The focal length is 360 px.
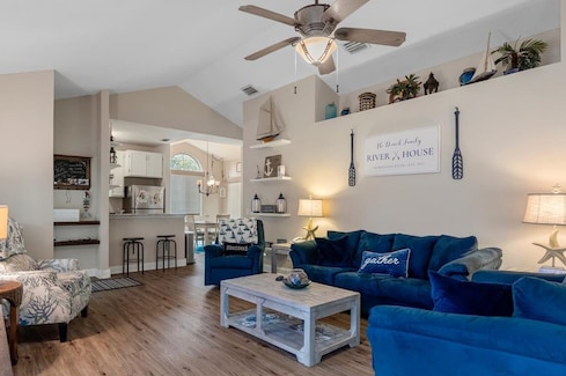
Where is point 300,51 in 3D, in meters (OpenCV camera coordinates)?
(0.13, -1.02, 2.78)

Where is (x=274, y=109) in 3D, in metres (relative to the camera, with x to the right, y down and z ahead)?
(-0.14, -1.30, 6.10)

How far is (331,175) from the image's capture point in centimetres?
537

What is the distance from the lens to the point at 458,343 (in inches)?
59.2

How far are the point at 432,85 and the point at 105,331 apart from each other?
4510 mm

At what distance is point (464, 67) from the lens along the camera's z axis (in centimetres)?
436

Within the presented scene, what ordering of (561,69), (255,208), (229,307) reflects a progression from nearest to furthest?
(561,69)
(229,307)
(255,208)

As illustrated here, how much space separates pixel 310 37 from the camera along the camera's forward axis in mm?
2630

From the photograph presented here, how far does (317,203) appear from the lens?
5.29m

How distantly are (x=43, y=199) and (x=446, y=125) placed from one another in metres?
5.02

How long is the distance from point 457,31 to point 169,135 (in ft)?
16.9

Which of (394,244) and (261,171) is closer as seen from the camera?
(394,244)

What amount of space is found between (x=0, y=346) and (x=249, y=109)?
5.71 meters

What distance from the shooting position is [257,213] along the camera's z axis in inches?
247

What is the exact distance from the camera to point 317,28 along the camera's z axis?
2.58 metres

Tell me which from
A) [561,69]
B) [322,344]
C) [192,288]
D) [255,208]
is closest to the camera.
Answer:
[322,344]

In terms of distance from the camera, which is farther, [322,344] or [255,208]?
[255,208]

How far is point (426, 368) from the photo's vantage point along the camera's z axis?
1597 millimetres

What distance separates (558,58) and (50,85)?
18.9ft

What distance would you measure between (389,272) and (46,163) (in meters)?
4.39

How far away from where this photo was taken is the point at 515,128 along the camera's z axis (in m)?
3.76

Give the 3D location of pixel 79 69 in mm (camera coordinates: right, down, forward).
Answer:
(-2623, -1506, 4670)

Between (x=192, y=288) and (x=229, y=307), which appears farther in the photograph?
(x=192, y=288)
